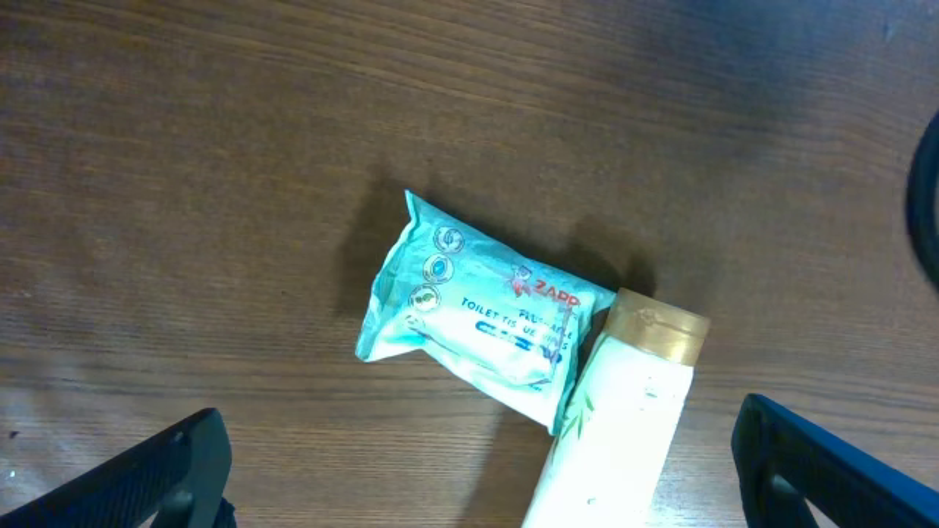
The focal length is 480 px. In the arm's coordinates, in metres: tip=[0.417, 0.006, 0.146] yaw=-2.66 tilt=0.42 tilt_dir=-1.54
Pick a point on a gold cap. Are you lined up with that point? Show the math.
Gold cap: at (647, 323)
Going straight down, the gripper lands at: (415, 318)
Gap right in the image ≈ 0.111 m
Gap up in the image ≈ -0.004 m
Image right, in the arm's axes = (cos(yaw), sin(yaw)) = (cos(-2.66), sin(-2.66)) = (-0.886, -0.463)
Image up, in the arm's axes = (-sin(yaw), cos(yaw)) = (0.463, -0.886)
Move = gap right · image right + gap up · image up = 0.111 · (-0.886, -0.463) + (-0.004) · (0.463, -0.886) = (-0.100, -0.048) m
Target = tip + move = (0.417, 0.006) + (-0.100, -0.048) = (0.317, -0.042) m
Distance to move = √((-0.100)² + (-0.048)²) = 0.111 m
Lined up (within 0.02 m)? 0.111 ≥ 0.02, so no
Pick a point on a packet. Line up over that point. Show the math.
Packet: at (471, 302)
Going straight down, the gripper lands at: (415, 318)
Gap right in the image ≈ 0.025 m
Gap up in the image ≈ 0.007 m
Image right, in the arm's axes = (cos(yaw), sin(yaw)) = (cos(-2.66), sin(-2.66)) = (-0.886, -0.463)
Image up, in the arm's axes = (-sin(yaw), cos(yaw)) = (0.463, -0.886)
Move = gap right · image right + gap up · image up = 0.025 · (-0.886, -0.463) + 0.007 · (0.463, -0.886) = (-0.019, -0.018) m
Target = tip + move = (0.417, 0.006) + (-0.019, -0.018) = (0.398, -0.012) m
Distance to move = √((-0.019)² + (-0.018)²) = 0.026 m
Already lined up (within 0.02 m)? 0.026 ≥ 0.02, so no
